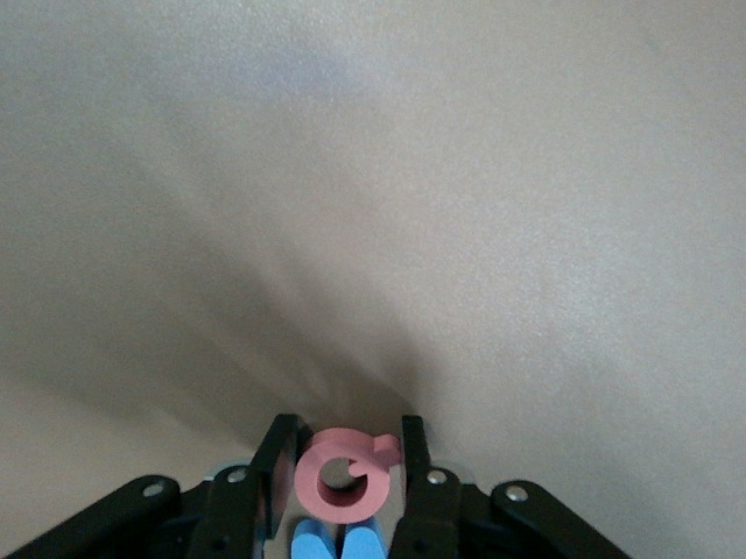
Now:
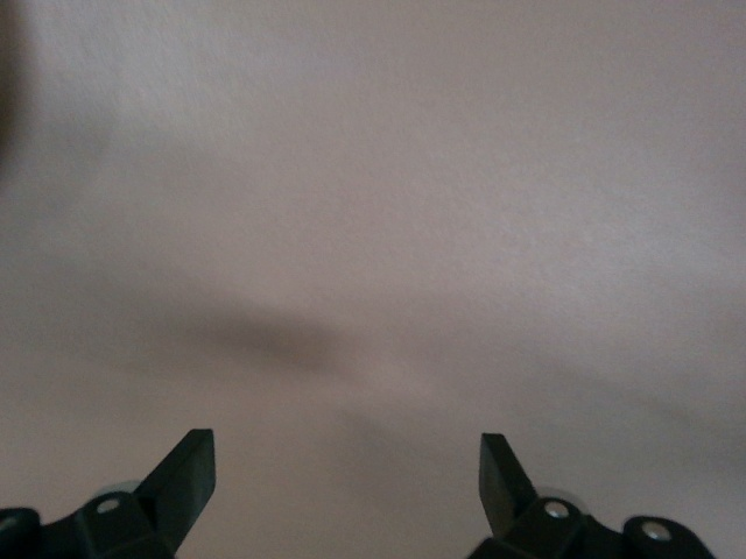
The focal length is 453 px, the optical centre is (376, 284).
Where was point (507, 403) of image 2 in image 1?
[328, 285]
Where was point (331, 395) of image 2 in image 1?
[46, 141]
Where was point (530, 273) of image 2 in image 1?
[442, 75]
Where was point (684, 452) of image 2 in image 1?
[578, 491]
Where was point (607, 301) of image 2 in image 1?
[551, 184]
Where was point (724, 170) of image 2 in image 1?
out of view
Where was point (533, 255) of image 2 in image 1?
[456, 46]
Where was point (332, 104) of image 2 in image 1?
out of view
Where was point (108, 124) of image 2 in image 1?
out of view
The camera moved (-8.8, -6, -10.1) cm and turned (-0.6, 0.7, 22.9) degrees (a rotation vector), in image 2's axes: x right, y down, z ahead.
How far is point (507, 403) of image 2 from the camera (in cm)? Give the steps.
In image 1: (328, 285)
Lens distortion: small
Without the rotation = (328, 285) rotated by (0.6, -0.7, -22.9) degrees = (326, 300)
Shift in x = 326 − 507 = -181 px
Pixels from centre = 326 − 376 = -50 px
Depth = (focal length × move right − pixels from centre × move ahead) ÷ shift = (453 × (-8.8) − (-50) × (-10.1)) ÷ (-181) = (-3986.4 − 505) ÷ (-181) = -4491.4 ÷ (-181) = 24.8 cm
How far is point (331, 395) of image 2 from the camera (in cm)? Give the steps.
In image 1: (46, 141)
Lens distortion: small
Without the rotation = (46, 141) rotated by (0.6, -0.7, -22.9) degrees = (6, 277)
Shift in x = 6 − 331 = -325 px
Pixels from centre = 6 − 376 = -370 px
Depth = (focal length × move right − pixels from centre × move ahead) ÷ shift = (453 × (-8.8) − (-370) × (-10.1)) ÷ (-325) = (-3986.4 − 3737) ÷ (-325) = -7723.4 ÷ (-325) = 23.8 cm
